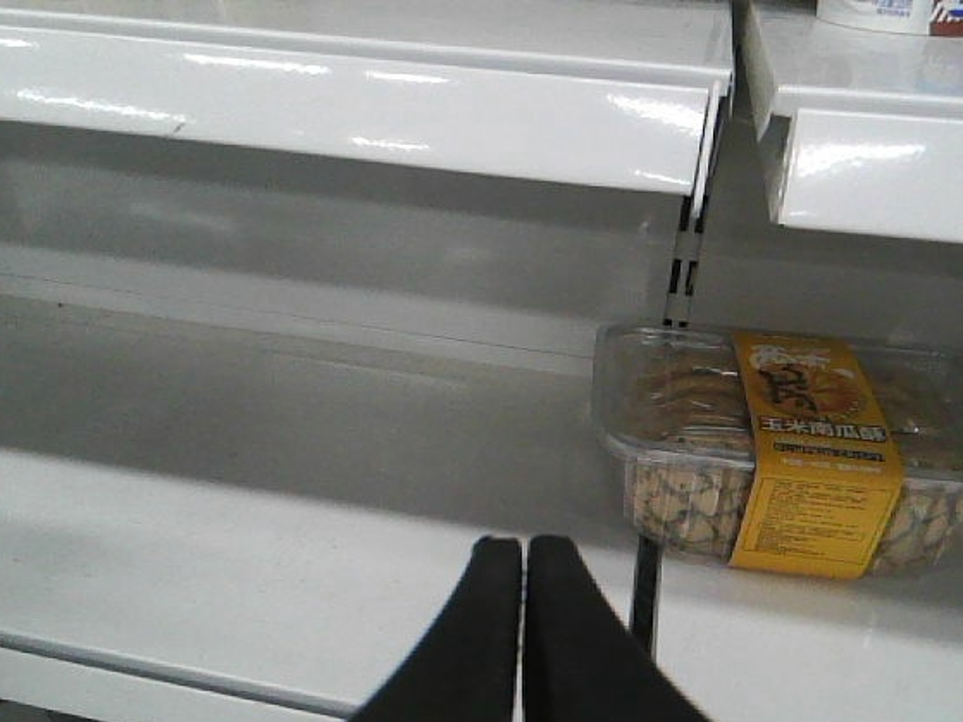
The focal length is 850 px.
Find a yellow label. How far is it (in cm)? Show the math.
Pixel: (827, 483)
Opposite edges: (757, 454), (898, 456)
Apparent size = √((898 - 757)² + (456 - 454)²) = 141 px
True size ≈ 7.3 cm
Depth = focal length × true size / apparent size = 850 × 7.3 / 141 = 44.0 cm
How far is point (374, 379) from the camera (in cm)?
67.6
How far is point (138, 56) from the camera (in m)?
0.26
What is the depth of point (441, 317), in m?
0.69
